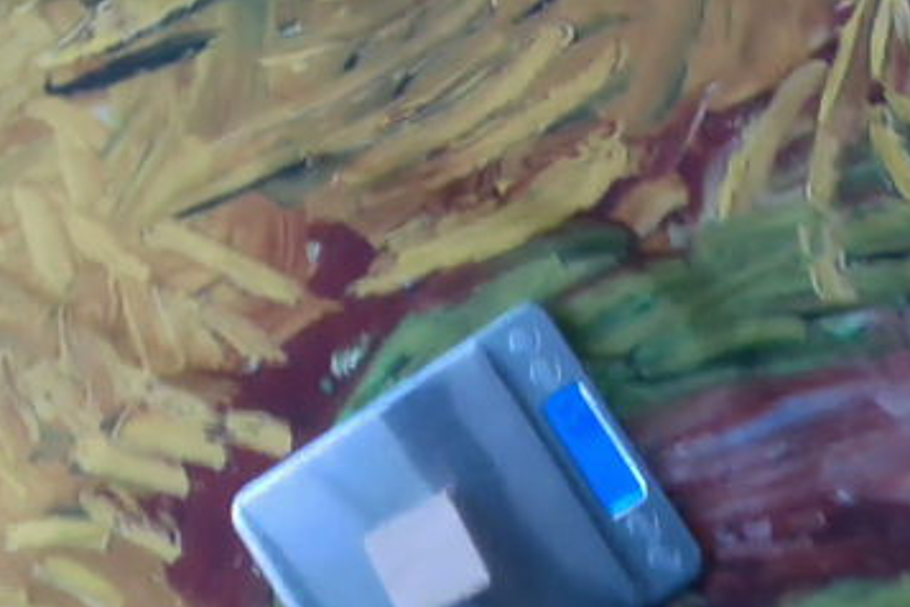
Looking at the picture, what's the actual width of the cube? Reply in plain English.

The physical width of the cube comes out to 3.1 centimetres.

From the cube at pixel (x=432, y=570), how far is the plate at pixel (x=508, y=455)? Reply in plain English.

The distance of the cube from the plate is about 5.2 centimetres.

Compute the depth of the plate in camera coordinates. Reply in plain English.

From where the picture was taken, the plate is about 37.9 centimetres away.

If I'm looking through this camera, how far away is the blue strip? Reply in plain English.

The blue strip appears at a camera distance of 38.1 centimetres.

